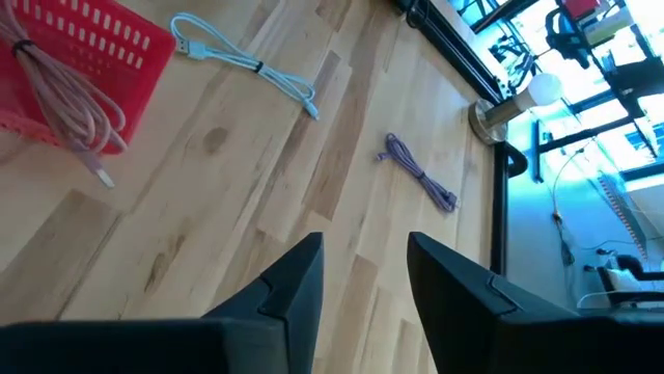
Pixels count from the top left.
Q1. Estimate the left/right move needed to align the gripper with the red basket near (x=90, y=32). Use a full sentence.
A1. The lateral move that lines the hand up with the red basket near (x=90, y=32) is 207mm left.

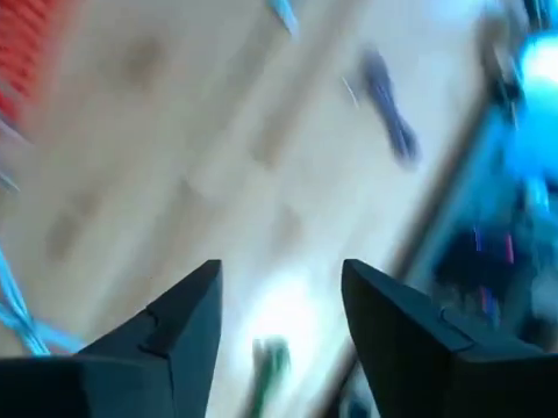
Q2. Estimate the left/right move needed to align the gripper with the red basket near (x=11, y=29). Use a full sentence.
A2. The lateral move that lines the hand up with the red basket near (x=11, y=29) is 141mm left.

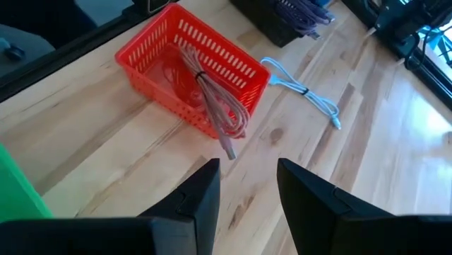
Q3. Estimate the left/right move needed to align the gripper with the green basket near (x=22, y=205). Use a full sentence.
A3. The lateral move that lines the hand up with the green basket near (x=22, y=205) is 159mm left.

